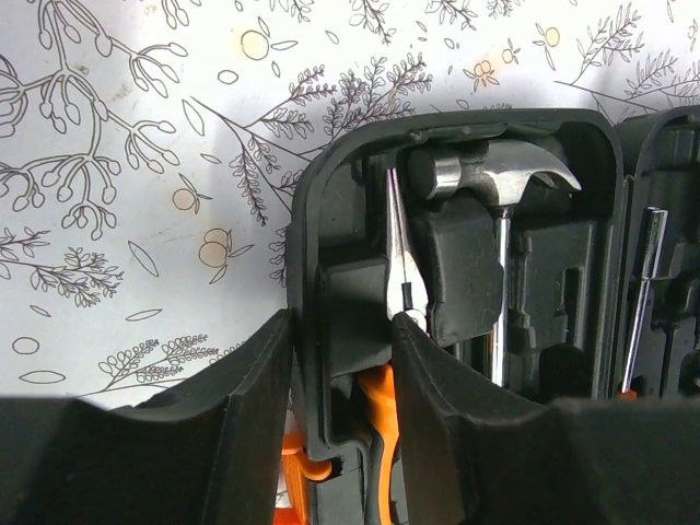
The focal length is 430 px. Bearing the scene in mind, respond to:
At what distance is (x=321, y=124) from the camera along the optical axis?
0.15 metres

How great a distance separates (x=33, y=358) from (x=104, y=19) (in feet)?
0.33

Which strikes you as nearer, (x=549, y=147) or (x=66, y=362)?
(x=66, y=362)

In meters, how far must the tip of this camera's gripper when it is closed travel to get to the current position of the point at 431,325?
0.03

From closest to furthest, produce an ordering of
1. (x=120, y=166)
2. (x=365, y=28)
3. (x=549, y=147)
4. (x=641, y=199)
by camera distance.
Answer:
(x=120, y=166)
(x=365, y=28)
(x=549, y=147)
(x=641, y=199)

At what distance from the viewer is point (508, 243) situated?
0.17 metres

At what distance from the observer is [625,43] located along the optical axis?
0.21m

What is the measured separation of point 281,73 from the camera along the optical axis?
14.2 cm

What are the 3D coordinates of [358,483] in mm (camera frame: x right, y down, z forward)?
(2, 82, 160)

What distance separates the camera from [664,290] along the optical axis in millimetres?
241

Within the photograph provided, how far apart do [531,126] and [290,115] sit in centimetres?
8.8

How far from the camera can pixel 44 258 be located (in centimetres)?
12.4

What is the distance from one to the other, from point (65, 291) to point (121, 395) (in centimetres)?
3.9

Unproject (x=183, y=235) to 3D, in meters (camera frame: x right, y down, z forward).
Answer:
(-0.055, -0.011, 0.139)

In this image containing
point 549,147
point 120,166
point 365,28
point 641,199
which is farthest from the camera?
point 641,199

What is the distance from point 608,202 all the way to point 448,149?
0.272ft

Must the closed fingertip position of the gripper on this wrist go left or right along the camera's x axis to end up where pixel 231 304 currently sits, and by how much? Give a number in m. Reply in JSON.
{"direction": "left", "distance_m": 0.039}

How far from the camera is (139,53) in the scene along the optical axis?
0.12 metres

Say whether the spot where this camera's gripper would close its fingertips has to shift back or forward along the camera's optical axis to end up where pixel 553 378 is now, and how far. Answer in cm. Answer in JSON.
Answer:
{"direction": "forward", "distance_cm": 5.9}

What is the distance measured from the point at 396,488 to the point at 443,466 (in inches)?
4.81

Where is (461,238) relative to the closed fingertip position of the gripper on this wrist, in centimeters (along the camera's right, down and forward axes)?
(4.3, -2.9, 0.4)

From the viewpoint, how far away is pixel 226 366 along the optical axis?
0.10 metres

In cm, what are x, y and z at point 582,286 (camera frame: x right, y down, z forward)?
(10.1, 0.8, 18.7)

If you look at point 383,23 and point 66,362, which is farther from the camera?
point 383,23

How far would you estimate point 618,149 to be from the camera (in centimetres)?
17.3

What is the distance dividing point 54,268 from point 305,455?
10.4cm

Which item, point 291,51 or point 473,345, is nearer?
point 291,51
